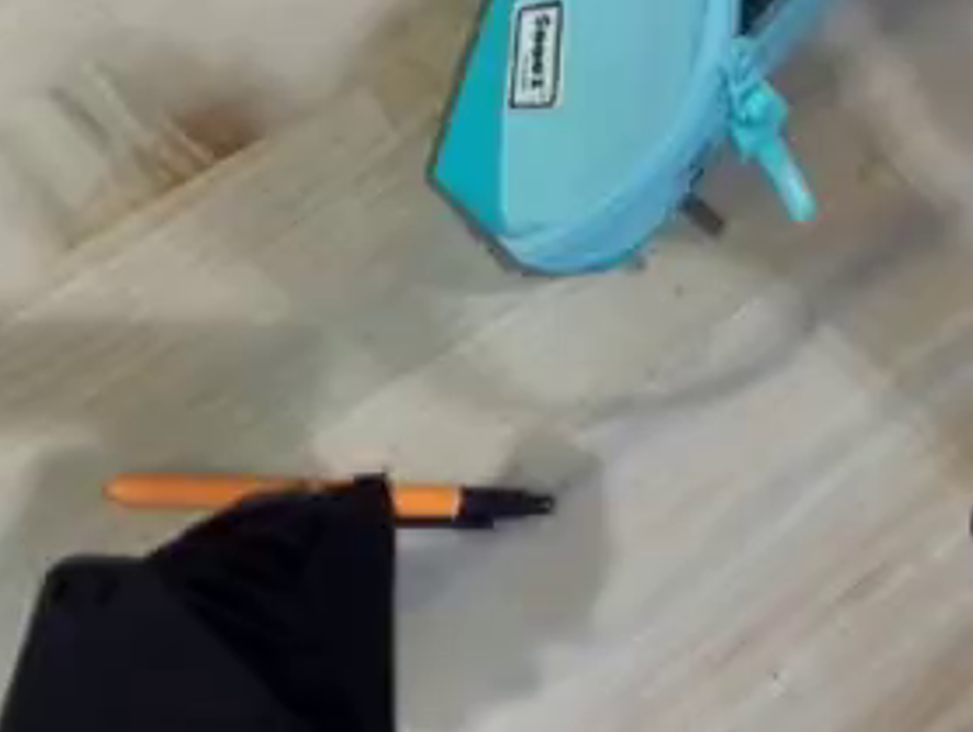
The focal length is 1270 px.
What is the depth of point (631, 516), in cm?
44.9
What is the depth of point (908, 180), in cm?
48.0
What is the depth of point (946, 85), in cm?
48.5
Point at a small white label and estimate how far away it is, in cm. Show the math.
Location: (537, 22)
Edges: (535, 1), (535, 106)
Apparent size = 106 - 1 = 105 px
Actual size ≈ 3.3 cm
Distance = focal length * actual size / apparent size = 1270 * 3.3 / 105 = 39.9 cm
